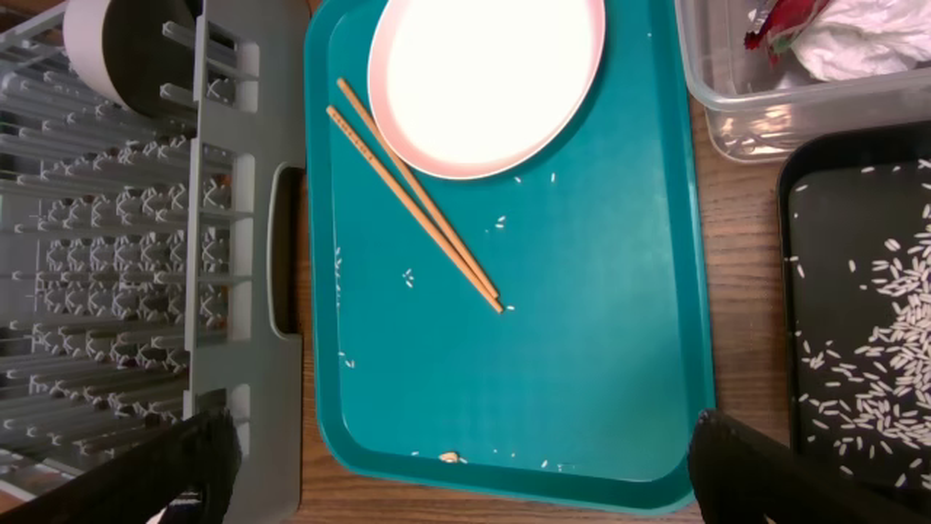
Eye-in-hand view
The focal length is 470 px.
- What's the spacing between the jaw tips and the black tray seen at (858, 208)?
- Roughly 27.0 centimetres.
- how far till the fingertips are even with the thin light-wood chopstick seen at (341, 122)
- Roughly 35.3 centimetres.
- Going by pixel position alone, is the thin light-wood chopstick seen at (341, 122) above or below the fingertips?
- Above.
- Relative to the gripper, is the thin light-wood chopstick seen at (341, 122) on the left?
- Yes.
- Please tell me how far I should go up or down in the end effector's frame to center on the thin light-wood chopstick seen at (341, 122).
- 0.9 centimetres up.
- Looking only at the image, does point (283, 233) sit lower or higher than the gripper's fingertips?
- Higher.
